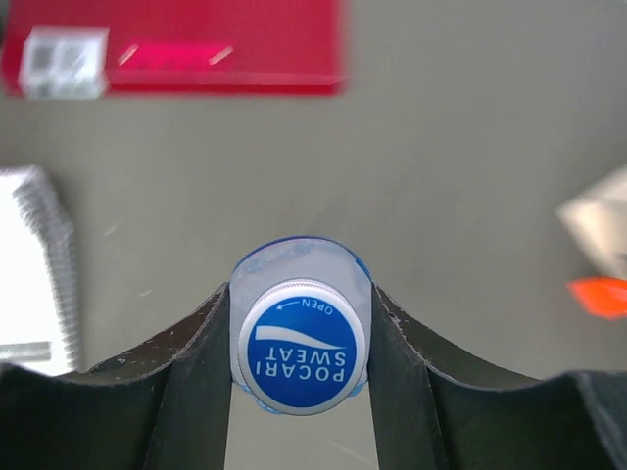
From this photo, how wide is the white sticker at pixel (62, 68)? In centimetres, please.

7.5 centimetres

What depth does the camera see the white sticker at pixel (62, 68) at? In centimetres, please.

35.4 centimetres

